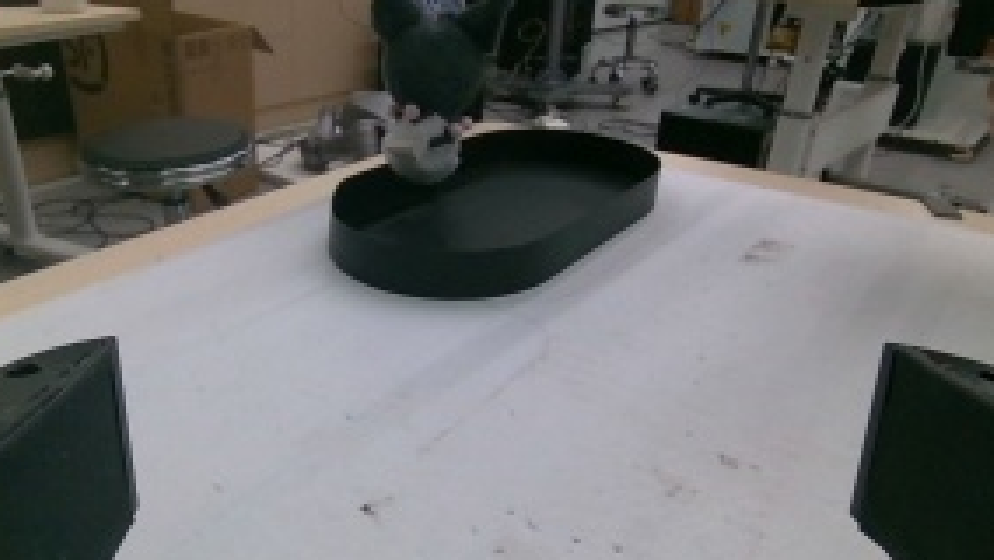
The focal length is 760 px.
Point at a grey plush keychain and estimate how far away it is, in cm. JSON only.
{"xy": [439, 33], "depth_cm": 46.6}
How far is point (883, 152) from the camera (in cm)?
321.1
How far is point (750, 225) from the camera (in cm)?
53.8
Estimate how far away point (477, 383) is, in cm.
35.2
